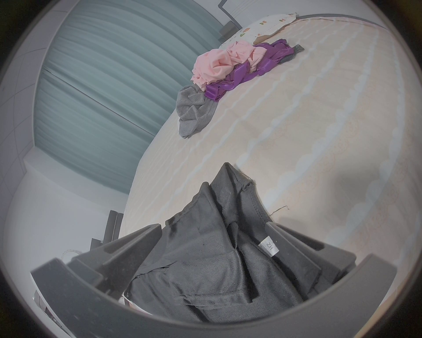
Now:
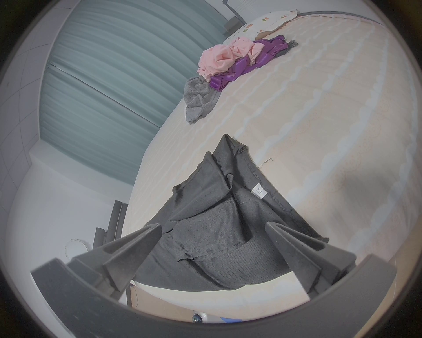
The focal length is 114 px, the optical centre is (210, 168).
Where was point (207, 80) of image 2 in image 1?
[202, 89]
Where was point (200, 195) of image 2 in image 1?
[197, 241]
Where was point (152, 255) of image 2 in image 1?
[149, 285]
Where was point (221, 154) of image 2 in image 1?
[222, 191]
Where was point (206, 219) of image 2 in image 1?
[206, 268]
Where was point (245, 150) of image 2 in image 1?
[252, 187]
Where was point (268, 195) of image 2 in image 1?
[281, 253]
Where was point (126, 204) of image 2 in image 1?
[121, 216]
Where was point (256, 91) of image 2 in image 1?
[261, 104]
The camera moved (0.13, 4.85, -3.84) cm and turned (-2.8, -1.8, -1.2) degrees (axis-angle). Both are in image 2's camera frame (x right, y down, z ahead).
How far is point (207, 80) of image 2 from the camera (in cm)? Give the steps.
Match in image 1: (202, 89)
Lens distortion: too large to triangulate
Estimated depth ≈ 36.2 cm
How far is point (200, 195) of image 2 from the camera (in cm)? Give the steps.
Match in image 1: (197, 241)
Lens distortion: too large to triangulate
Estimated depth ≈ 18.5 cm
